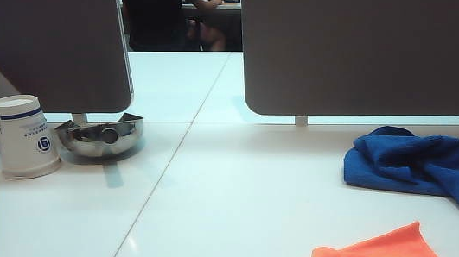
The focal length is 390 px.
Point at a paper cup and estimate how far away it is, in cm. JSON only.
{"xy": [25, 136], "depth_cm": 51.1}
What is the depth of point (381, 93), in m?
0.680
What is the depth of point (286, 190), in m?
0.498
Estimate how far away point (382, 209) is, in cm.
45.6
